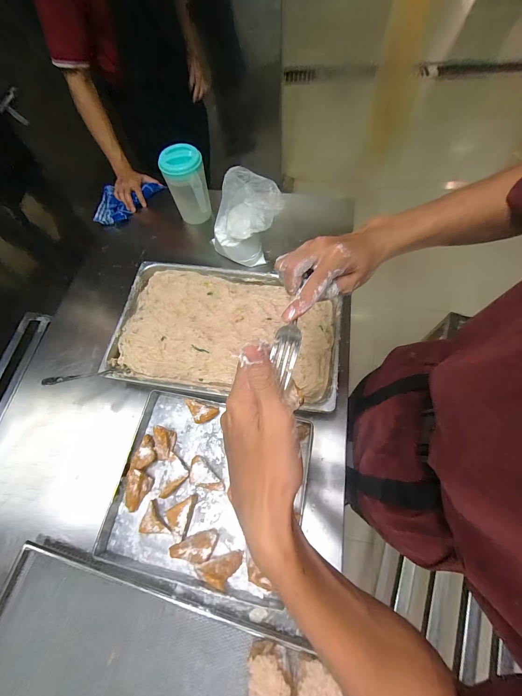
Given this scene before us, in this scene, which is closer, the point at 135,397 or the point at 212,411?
the point at 212,411

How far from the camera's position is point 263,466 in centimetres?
21.3

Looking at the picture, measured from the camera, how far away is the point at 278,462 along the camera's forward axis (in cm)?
21.0

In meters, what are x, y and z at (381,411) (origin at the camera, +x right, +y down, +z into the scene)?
(0.197, 0.104, 0.471)

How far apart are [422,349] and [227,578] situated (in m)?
0.518

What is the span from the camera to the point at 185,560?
53.3 centimetres

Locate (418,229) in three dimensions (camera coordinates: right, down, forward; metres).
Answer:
(0.196, -0.147, 0.357)

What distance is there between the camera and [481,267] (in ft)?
1.633

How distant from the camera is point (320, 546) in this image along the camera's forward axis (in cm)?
79.5

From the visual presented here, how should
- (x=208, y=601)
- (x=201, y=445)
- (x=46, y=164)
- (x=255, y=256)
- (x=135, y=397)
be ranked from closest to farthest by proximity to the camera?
(x=208, y=601) < (x=201, y=445) < (x=135, y=397) < (x=255, y=256) < (x=46, y=164)

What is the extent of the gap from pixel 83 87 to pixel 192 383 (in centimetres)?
94.7

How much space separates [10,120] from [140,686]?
7.213ft

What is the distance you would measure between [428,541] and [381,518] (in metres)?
0.076

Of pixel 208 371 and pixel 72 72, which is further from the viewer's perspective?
pixel 72 72

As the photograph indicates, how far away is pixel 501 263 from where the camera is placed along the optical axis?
485mm

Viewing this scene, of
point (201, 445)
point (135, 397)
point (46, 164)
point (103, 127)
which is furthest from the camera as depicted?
point (46, 164)

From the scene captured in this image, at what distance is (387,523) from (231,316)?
1.621 feet

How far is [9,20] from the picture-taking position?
42.28 inches

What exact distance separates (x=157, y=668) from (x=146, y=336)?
612mm

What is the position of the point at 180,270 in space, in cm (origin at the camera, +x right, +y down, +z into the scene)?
(-21.5, -20.8, 77.1)

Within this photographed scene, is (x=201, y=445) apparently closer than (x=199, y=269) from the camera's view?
Yes

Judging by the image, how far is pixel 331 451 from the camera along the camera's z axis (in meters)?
1.125

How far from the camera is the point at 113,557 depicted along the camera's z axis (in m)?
0.539
